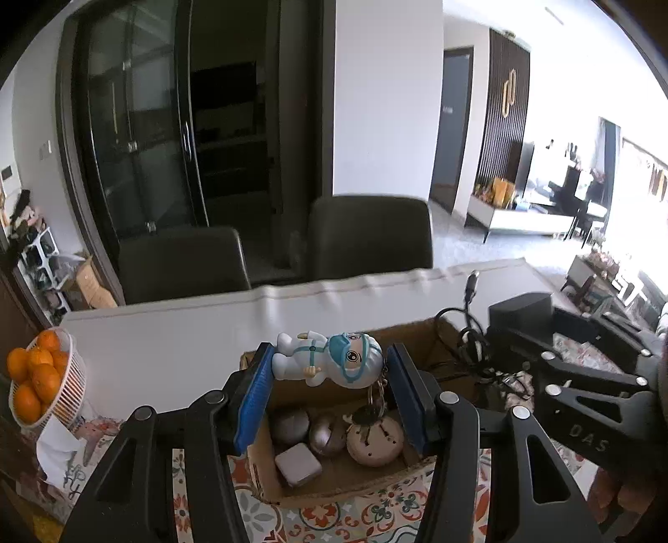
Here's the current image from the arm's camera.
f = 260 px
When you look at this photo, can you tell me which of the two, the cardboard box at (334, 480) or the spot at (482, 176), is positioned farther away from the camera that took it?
The spot at (482, 176), it's more distant.
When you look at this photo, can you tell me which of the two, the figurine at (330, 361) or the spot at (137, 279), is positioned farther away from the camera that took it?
The spot at (137, 279), it's more distant.
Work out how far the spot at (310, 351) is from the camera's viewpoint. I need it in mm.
Close to 109 mm.
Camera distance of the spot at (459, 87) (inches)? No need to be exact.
Close to 90 in.
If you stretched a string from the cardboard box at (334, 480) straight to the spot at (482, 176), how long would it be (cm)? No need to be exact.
My estimate is 291 cm.
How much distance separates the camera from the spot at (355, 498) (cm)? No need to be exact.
It's roughly 24 cm from the lens.
